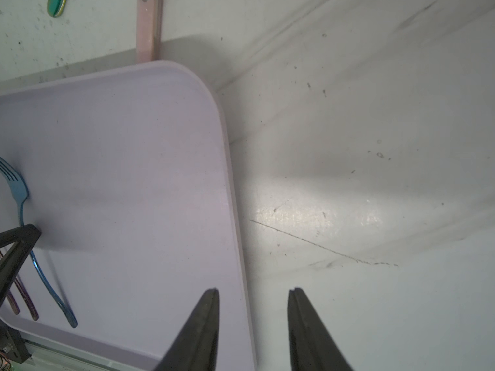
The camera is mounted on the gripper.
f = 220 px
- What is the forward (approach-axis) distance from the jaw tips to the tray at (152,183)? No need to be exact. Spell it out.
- Eight centimetres
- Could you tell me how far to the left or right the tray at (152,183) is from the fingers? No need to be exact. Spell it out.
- Eight centimetres left
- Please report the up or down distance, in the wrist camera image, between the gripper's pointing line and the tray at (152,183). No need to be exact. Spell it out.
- One centimetre up
